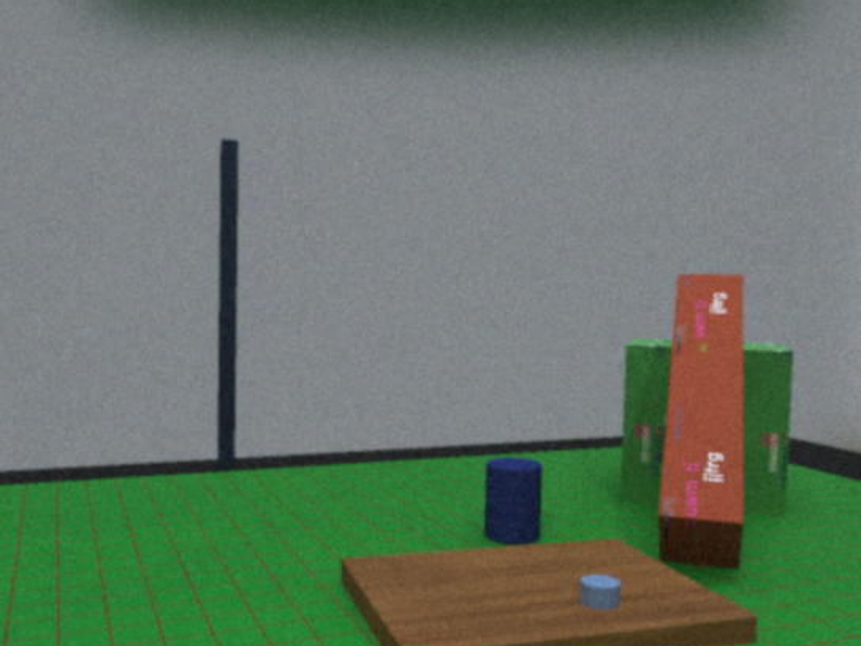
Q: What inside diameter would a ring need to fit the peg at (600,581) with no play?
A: ~1.7 centimetres
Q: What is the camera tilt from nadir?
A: ~88°
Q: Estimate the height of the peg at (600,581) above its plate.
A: ~1.0 centimetres
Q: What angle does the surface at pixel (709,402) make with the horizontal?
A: ~41°
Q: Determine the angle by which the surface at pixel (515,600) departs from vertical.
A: ~90°
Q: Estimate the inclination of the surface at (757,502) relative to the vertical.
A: ~0°
